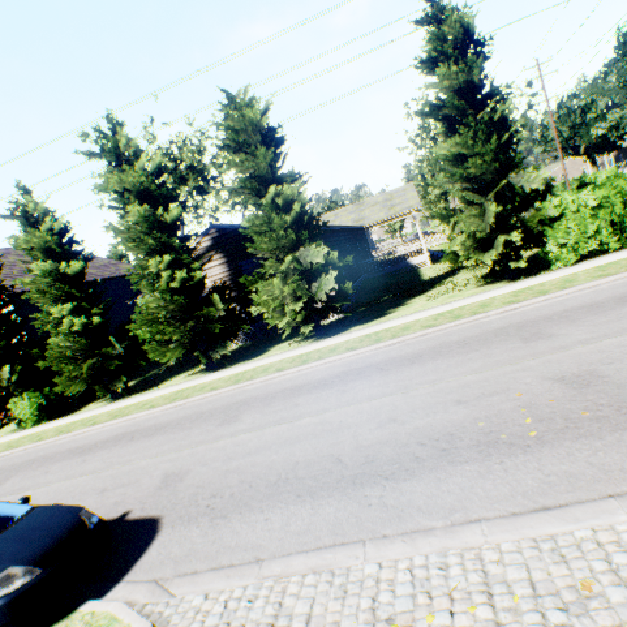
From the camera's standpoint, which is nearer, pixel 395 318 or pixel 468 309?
pixel 468 309

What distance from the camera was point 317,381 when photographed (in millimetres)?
12102

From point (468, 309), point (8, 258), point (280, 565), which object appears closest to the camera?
point (280, 565)

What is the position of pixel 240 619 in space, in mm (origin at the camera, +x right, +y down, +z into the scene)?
(-735, 3175, 4404)

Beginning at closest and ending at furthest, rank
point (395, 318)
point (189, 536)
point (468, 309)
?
point (189, 536) → point (468, 309) → point (395, 318)

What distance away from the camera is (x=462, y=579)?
3.81 metres

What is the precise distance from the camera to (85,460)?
12670 millimetres

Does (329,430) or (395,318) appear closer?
(329,430)

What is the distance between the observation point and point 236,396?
13.7 metres

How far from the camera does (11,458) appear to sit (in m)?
16.8

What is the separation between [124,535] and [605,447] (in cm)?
747

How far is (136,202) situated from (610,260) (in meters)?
18.8

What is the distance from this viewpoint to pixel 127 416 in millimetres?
16175

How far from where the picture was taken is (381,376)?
1046cm

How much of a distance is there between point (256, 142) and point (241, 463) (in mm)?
13618

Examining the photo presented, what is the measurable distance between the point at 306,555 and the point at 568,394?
4599 mm

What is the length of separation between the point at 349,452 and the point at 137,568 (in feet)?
11.4

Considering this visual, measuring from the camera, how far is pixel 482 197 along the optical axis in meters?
15.9

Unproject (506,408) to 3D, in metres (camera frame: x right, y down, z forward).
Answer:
(3.17, 1.55, 6.56)

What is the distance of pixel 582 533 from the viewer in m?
3.76

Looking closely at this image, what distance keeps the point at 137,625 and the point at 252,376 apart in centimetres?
1055

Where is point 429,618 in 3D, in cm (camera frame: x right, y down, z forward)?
(102, 266, 355)

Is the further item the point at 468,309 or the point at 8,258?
the point at 8,258
